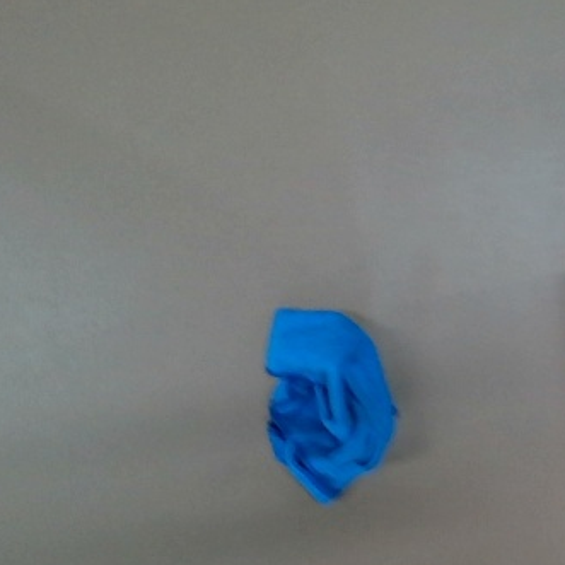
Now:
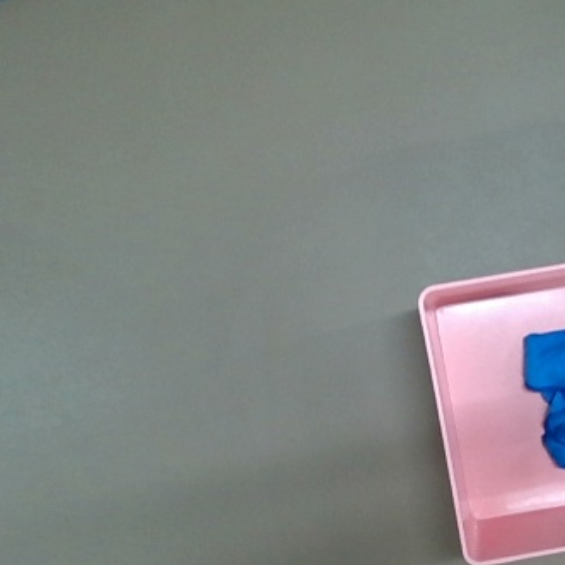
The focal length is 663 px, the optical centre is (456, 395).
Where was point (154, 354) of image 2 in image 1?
[284, 301]
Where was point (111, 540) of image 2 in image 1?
[220, 518]
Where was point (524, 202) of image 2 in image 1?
out of view
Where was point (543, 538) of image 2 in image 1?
out of view
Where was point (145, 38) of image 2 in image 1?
out of view
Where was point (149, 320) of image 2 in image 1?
[280, 259]
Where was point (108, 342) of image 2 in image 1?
[229, 283]
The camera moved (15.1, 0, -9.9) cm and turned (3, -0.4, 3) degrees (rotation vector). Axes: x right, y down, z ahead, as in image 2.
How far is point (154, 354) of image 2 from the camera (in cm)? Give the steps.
Match in image 1: (284, 301)
Lens distortion: small
Without the rotation = (284, 301) rotated by (-3, 0.4, -3) degrees = (286, 345)
Shift in x = 286 - 154 = 132 px
Pixels from centre = 286 - 456 = -170 px
Depth = (focal length × move right - pixels from centre × move ahead) / shift = (663 × 15.1 - (-170) × (-9.9)) / 132 = (10011.3 - 1683) / 132 = 8328.3 / 132 = 63.1 cm
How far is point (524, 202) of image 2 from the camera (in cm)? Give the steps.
Match in image 1: out of view, so can't triangulate
Depth ≈ 60.8 cm
